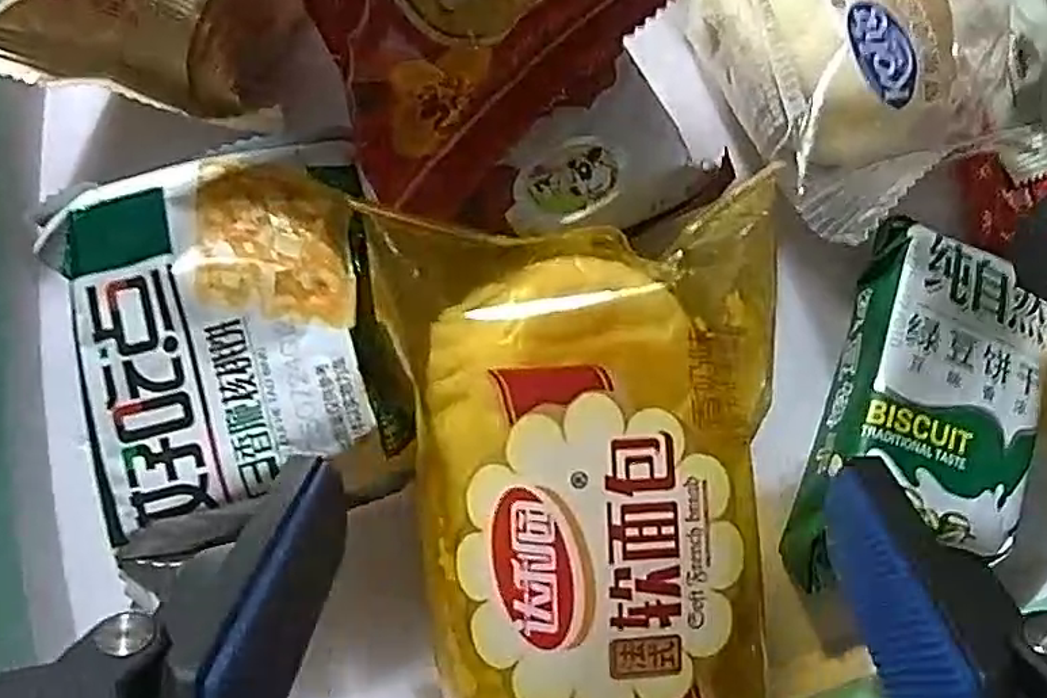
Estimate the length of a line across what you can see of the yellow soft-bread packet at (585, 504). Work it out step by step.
True size ≈ 4.5 cm
Edges: (417, 504), (755, 504)
Size in the image = 755 - 417 = 338 px
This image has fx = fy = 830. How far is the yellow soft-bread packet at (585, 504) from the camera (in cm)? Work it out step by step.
Distance from the camera = focal length × true size / size in the image = 830 × 4.5 / 338 = 11.1 cm
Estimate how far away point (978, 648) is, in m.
0.07
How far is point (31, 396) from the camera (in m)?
0.14
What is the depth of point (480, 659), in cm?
9.5
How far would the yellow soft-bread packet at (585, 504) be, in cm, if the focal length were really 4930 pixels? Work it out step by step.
Distance from the camera = focal length × true size / size in the image = 4930 × 4.5 / 338 = 65.6 cm
